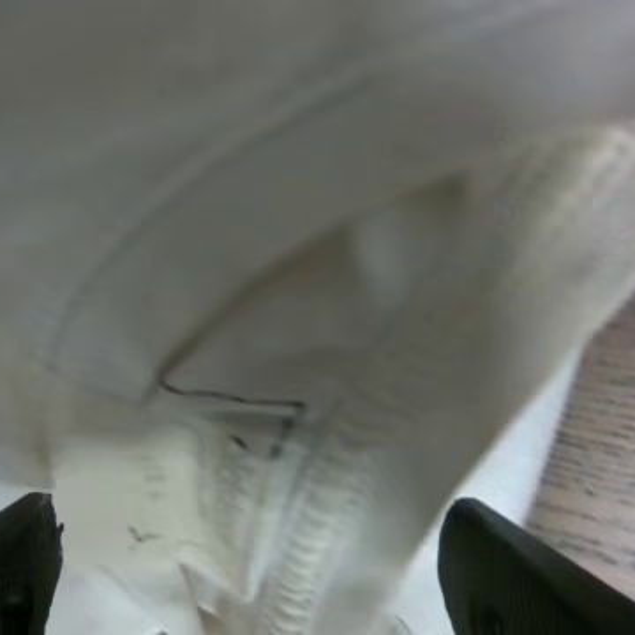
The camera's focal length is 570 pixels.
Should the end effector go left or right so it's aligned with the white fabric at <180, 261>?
Left
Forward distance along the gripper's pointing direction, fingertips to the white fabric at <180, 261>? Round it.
Approximately 0.06 m
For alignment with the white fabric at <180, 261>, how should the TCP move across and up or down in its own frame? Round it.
Left 0.02 m and up 0.03 m
